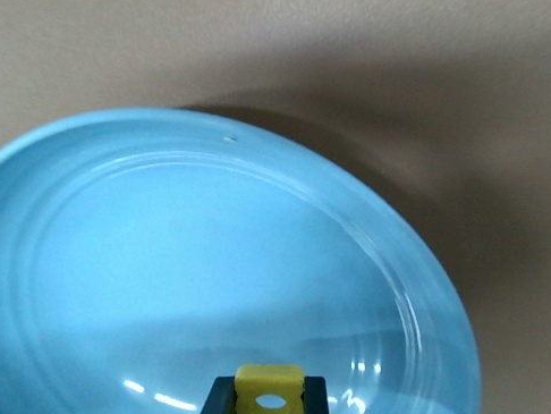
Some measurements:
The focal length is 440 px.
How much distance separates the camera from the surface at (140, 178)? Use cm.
14.7cm.
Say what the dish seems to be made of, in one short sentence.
It seems to be made of glazed ceramic, though it could be glossy plastic.
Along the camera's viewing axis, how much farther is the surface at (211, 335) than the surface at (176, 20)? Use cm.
3.3cm.
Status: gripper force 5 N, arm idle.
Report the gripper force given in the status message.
The gripper force is 5 N.
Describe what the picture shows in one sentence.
A shiny blue plate lies on a plain brownish-grey surface, with the yellow and black tip of a gripper at the bottom edge.
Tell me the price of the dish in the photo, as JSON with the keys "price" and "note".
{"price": null, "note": "The price can't be told from the photo."}
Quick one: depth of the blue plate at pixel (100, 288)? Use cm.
17.0cm.
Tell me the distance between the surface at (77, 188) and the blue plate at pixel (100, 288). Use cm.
4.2cm.
